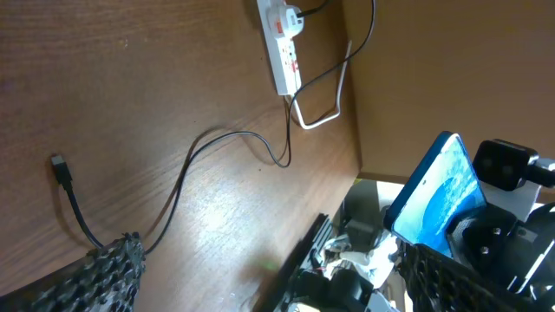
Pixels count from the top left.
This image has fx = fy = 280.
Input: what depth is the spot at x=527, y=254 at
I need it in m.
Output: That's 0.249 m.
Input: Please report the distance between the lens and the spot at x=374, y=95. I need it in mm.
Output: Depth: 865 mm.
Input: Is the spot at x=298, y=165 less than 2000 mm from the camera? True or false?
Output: true
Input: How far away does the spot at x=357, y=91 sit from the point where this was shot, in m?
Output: Approximately 0.887 m.
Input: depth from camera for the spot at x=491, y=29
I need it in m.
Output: Around 0.641 m.
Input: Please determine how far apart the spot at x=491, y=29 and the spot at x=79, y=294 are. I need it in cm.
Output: approx 85.1 cm
